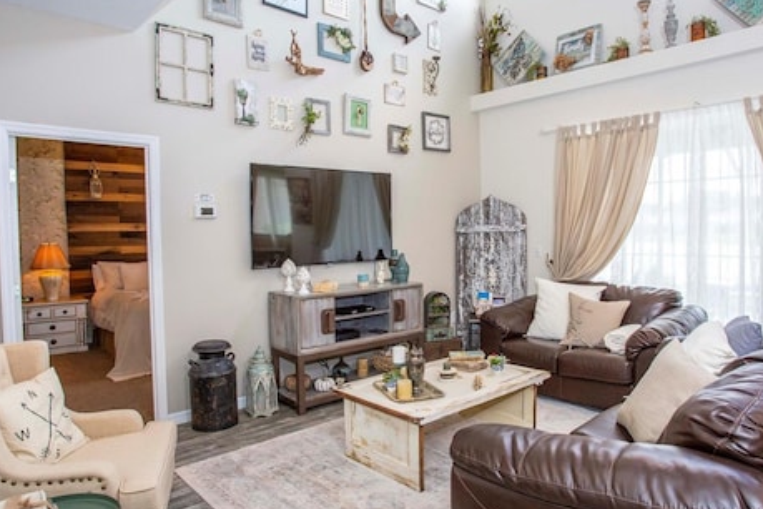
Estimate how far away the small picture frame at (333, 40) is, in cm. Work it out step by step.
Edge pixels: (335, 24), (335, 61)
Actual size ≈ 31.8 cm
Size in pixels = 61 − 24 = 37 px
Focal length ≈ 520 px
Depth = focal length × actual size ÷ size in pixels = 520 × 31.8 ÷ 37 = 446.9 cm
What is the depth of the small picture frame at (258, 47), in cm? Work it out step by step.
Edge pixels: (256, 29), (258, 70)
Actual size ≈ 32.0 cm
Size in pixels = √((258 − 256)² + (70 − 29)²) = 41 px
Depth = focal length × actual size ÷ size in pixels = 520 × 32.0 ÷ 41 = 405.9 cm
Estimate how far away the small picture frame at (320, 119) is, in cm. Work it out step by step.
Edge pixels: (317, 98), (317, 135)
Actual size ≈ 31.7 cm
Size in pixels = 135 − 98 = 37 px
Depth = focal length × actual size ÷ size in pixels = 520 × 31.7 ÷ 37 = 445.5 cm
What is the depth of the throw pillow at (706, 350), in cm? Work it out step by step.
Edge pixels: (694, 329), (726, 366)
Actual size ≈ 24.4 cm
Size in pixels = √((726 − 694)² + (366 − 329)²) = 49 px
Depth = focal length × actual size ÷ size in pixels = 520 × 24.4 ÷ 49 = 258.9 cm
